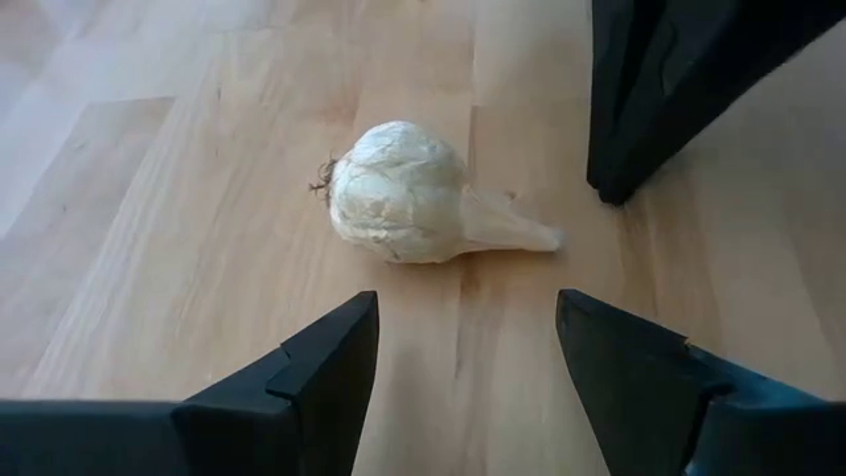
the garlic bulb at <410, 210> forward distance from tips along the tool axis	1.3 cm
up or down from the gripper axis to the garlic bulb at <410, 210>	Up
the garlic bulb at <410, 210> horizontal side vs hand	Left
